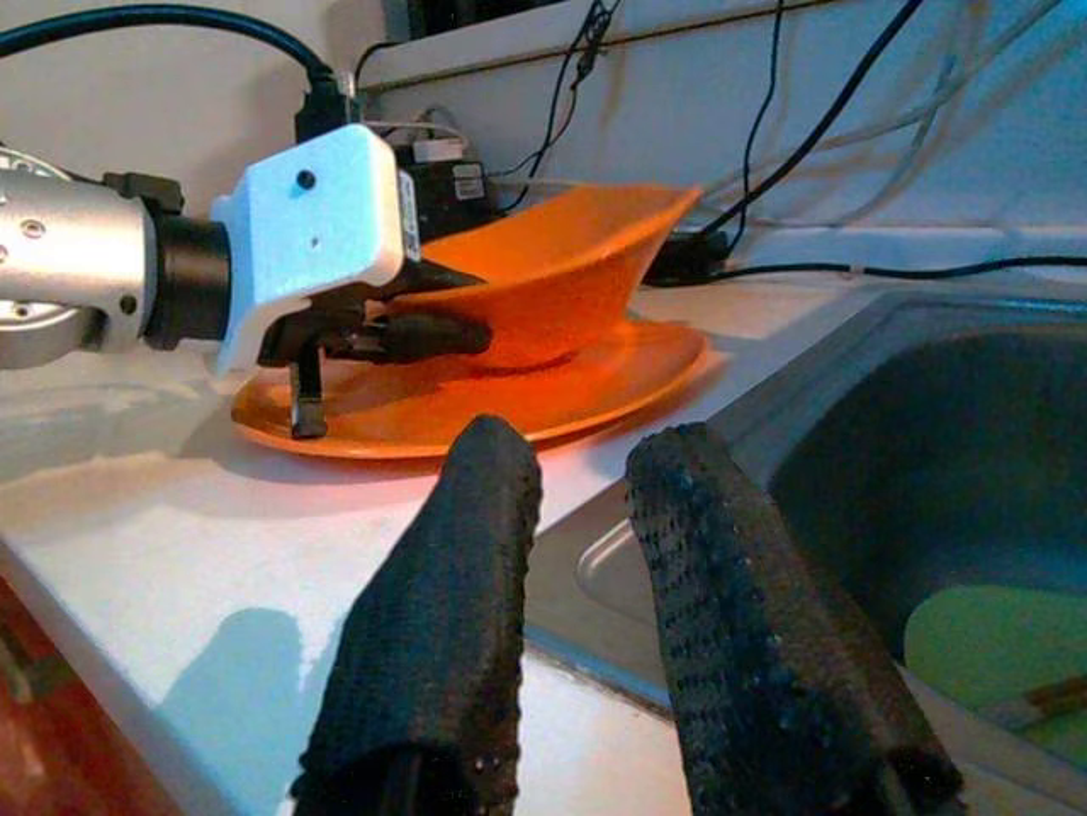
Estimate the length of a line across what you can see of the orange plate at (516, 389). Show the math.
Real size ≈ 20.5 cm
Edge pixels: (240, 427), (696, 366)
Apparent size = √((696 − 240)² + (427 − 366)²) = 460 px
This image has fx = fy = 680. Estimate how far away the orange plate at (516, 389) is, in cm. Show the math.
Depth = focal length × real size / apparent size = 680 × 20.5 / 460 = 30.3 cm
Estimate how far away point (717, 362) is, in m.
0.379
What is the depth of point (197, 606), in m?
0.213
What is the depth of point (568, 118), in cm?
67.0
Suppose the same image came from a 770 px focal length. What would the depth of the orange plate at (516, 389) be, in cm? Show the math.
Depth = focal length × real size / apparent size = 770 × 20.5 / 460 = 34.3 cm
